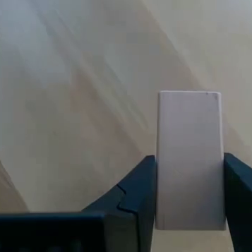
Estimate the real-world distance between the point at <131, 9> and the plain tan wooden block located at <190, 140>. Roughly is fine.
0.11 m
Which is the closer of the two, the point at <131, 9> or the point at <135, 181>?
the point at <135, 181>
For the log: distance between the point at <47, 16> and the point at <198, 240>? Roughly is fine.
0.17 m
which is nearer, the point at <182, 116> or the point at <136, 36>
the point at <182, 116>
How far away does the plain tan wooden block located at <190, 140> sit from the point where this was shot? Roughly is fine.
0.09 m
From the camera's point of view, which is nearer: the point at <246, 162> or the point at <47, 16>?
the point at <246, 162>
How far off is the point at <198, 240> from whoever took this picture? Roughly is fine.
0.13 m
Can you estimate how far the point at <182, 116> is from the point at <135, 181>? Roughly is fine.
0.04 m
